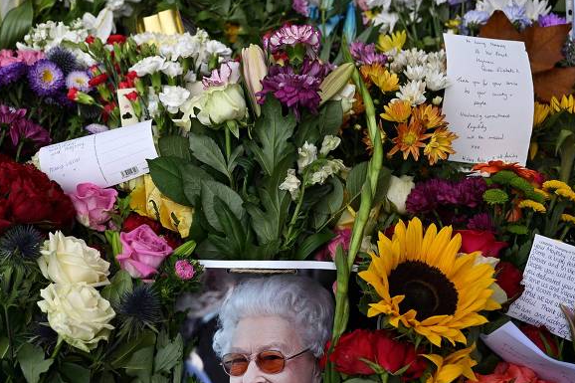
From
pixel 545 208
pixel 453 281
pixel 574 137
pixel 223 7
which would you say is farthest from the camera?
pixel 223 7

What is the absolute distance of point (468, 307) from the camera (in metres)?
0.72

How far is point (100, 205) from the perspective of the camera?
916 mm

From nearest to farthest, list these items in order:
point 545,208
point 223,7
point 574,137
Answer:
point 545,208
point 574,137
point 223,7

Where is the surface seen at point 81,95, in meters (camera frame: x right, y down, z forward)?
(-0.33, -0.15, 1.09)

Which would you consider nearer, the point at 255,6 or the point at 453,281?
the point at 453,281

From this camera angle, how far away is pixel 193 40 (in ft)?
3.51

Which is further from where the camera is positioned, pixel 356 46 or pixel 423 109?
pixel 356 46

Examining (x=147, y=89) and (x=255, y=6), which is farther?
(x=255, y=6)

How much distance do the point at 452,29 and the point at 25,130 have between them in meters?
0.78

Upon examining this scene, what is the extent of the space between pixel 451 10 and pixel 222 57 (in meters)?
0.53

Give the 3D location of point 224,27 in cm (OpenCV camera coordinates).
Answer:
(-13, -33, 140)

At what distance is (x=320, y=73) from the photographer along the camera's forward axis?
86 cm

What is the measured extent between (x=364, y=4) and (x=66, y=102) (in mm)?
648

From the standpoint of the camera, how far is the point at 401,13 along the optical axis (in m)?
1.36

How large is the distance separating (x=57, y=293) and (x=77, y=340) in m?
0.05

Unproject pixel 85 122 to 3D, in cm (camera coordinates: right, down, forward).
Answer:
(-34, -12, 115)

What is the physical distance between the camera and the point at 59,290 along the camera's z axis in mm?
732

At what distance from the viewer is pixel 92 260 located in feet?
2.54

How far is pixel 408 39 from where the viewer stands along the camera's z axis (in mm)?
1331

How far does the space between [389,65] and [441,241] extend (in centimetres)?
40

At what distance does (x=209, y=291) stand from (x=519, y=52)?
2.19 ft

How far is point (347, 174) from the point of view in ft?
3.00
